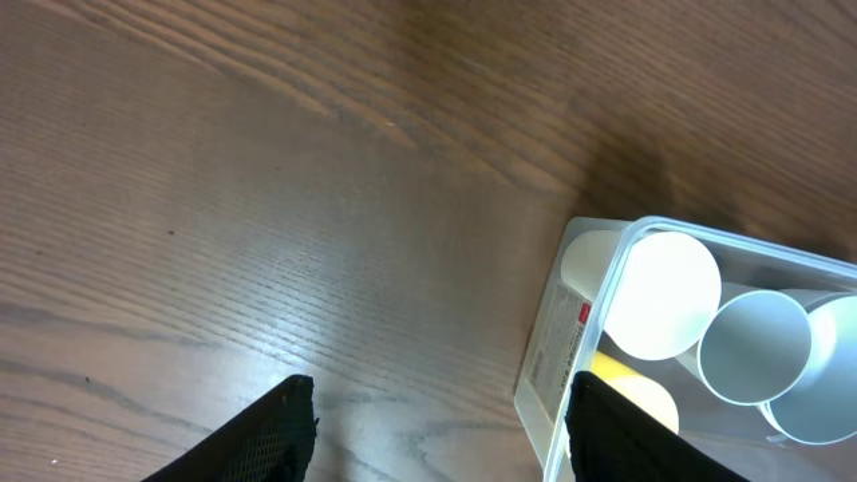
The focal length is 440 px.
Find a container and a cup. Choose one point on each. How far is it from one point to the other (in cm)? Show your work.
Container: at (727, 429), depth ≈ 39.1 cm
Cup: at (747, 360), depth ≈ 29.6 cm
Gap in the image plane ≈ 10.2 cm
Depth gap = 39.1 - 29.6 = 9.5 cm
Total distance = sqrt(gap in the image plane^2 + depth gap^2) = sqrt(10.2^2 + 9.5^2) = 13.9 cm
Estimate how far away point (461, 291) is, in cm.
33.2
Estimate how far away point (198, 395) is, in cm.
31.7
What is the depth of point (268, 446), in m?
0.07
